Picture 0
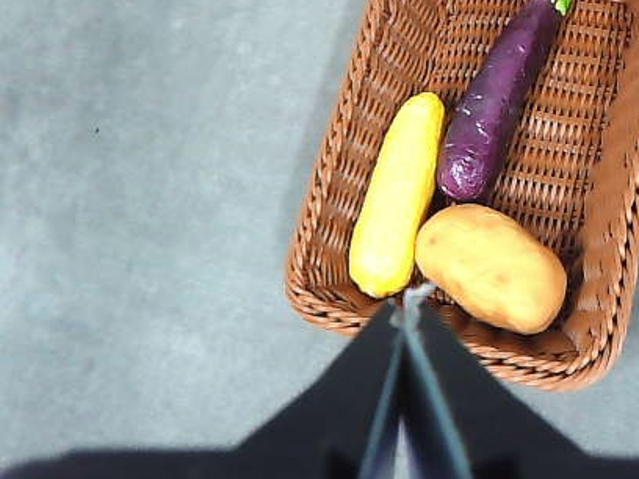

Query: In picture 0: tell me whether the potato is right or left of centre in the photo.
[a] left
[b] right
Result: [b] right
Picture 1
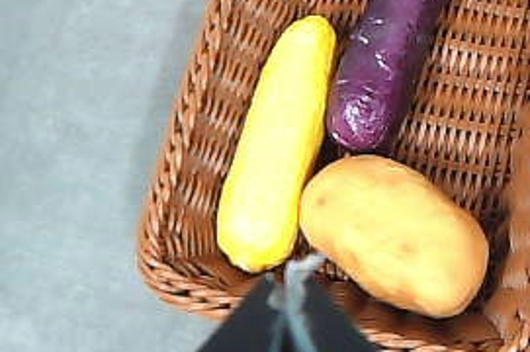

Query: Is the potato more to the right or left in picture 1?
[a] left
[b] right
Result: [b] right
